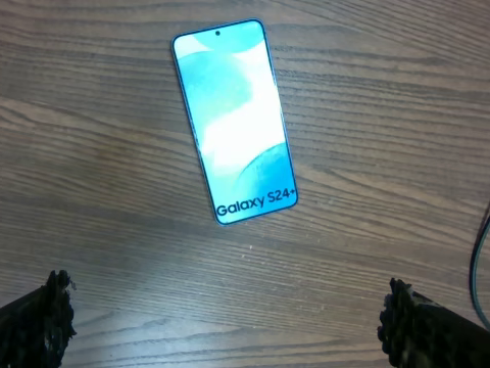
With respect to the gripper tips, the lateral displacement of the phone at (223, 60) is 0.3 in to the left.
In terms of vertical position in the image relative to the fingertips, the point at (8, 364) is further down.
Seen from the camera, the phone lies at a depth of 10.3 in.
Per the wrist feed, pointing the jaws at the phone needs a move up.
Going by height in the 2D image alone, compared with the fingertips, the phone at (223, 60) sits higher.
